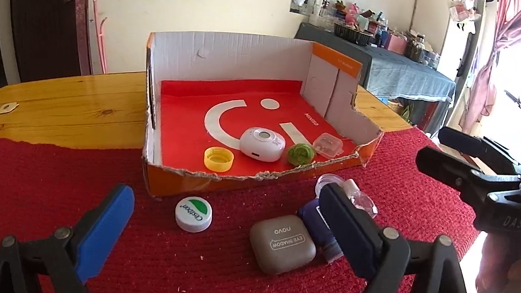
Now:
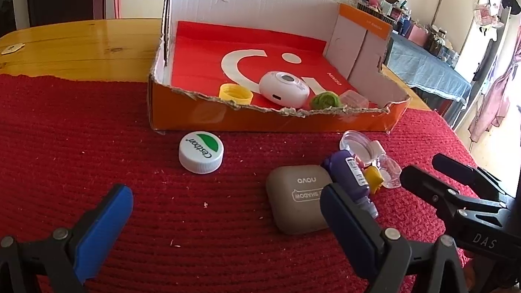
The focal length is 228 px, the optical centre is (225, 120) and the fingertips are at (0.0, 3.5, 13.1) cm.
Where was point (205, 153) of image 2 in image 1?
[196, 216]
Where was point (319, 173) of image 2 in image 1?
[293, 222]
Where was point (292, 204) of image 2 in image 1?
[271, 252]
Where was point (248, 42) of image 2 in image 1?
[228, 93]
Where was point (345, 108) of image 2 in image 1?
[314, 164]
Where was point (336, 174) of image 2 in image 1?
[309, 221]
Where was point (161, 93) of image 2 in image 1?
[154, 172]
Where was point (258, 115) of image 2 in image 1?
[237, 182]
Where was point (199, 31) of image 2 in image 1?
[182, 88]
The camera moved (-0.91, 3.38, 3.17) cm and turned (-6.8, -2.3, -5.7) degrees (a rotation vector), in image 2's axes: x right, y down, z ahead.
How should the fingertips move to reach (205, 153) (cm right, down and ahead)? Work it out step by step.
In image 1: (196, 216)
Lens distortion: too large to triangulate
Estimated depth ≈ 15.3 cm
Right of the camera = (x - centre x) · depth / focal length = (205 - 225) · 15.3 / 228 = -1.3 cm
Down from the camera = (y - centre y) · depth / focal length = (153 - 120) · 15.3 / 228 = 2.2 cm
From the fingertips = (right, down, depth) - fingertips = (-1.3, 2.2, 15.3) - (0.0, 3.5, 13.1) = (-1.3, -1.3, 2.2) cm
Between the fingers? no
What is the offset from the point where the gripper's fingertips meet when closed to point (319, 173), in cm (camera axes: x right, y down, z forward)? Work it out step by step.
In image 1: (293, 222)
Lens distortion: significant, but it mostly cancels in the depth
Corrected for the turn = (293, 222) rotated by (6.8, 2.3, 5.7) degrees = (291, 198)
Shift in x = 291 - 319 = -28 px
Pixels from centre = 291 - 225 = 66 px
Depth = (focal length · move right - pixels from centre · move ahead) / shift = (228 · (-0.91) - 66 · 3.17) / (-28) = (-207.48 - 209.22) / (-28) = -416.7 / (-28) = 14.9 cm
Right of the camera ≈ 6.6 cm
Down from the camera ≈ 3.8 cm
From the fingertips = (right, down, depth) - fingertips = (6.6, 3.8, 14.9) - (0.0, 3.5, 13.1) = (6.6, 0.3, 1.8) cm
Between the fingers? no
